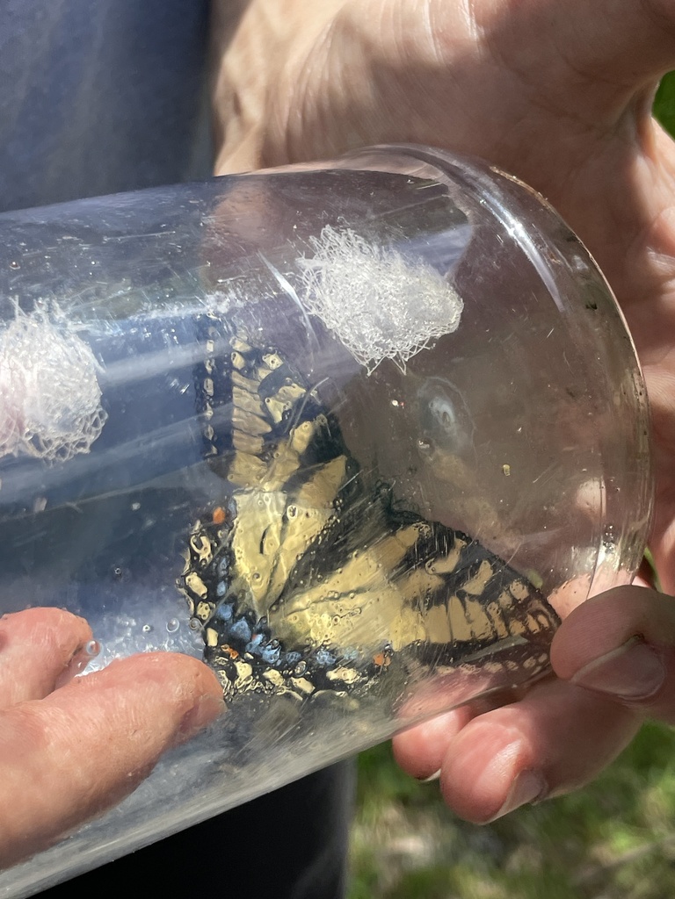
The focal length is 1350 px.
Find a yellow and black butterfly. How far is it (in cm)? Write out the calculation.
Pixel: (332, 557)
Edge pixels: (199, 389), (532, 675)
Apparent size = √((532 - 199)² + (675 - 389)²) = 439 px
Physical size ≈ 7.8 cm
Distance = focal length · physical size / apparent size = 1350 · 7.8 / 439 = 24.0 cm
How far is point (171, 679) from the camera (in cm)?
23.3
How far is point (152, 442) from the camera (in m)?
0.236
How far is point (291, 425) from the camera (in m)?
0.241
